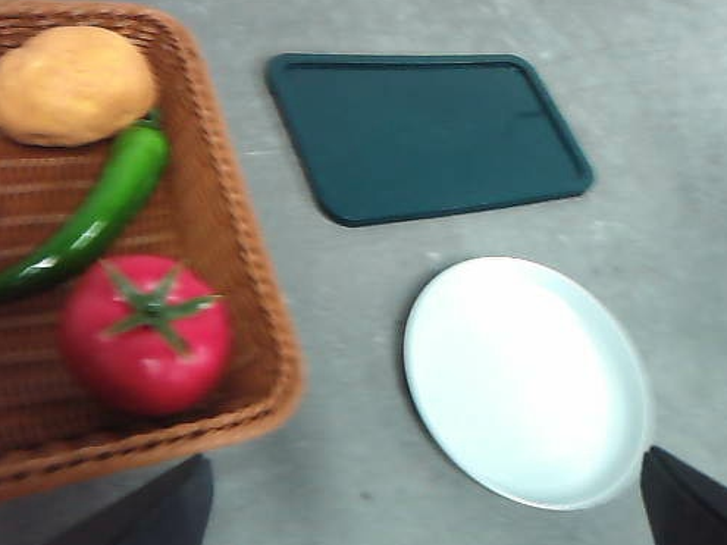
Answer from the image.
Relative to the tomato at (146, 334), is the camera's pointing error a rightward one?
A: no
B: yes
Answer: B: yes
Suppose two copies of the wicker basket at (28, 432) slid sideways at the same speed in opposite directions. Which way, left or right, is the one that exits the photo last going?
A: left
B: right
Answer: B: right
